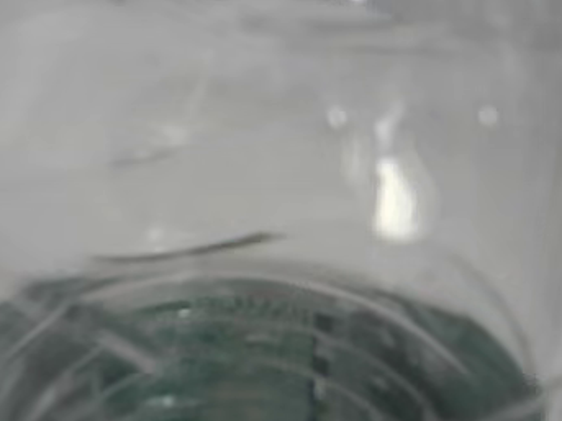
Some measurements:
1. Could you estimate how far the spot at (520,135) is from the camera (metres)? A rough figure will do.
I'd estimate 0.45 meters.
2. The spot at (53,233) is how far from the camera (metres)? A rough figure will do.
0.30 meters.
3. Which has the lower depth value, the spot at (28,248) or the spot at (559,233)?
The spot at (28,248) is nearer the lens.
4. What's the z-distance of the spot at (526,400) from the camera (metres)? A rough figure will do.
Estimated at 0.25 meters.
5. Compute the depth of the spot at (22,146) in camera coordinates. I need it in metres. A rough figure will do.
Maybe 0.36 meters.
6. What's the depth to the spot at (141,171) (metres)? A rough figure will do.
Depth: 0.35 meters.
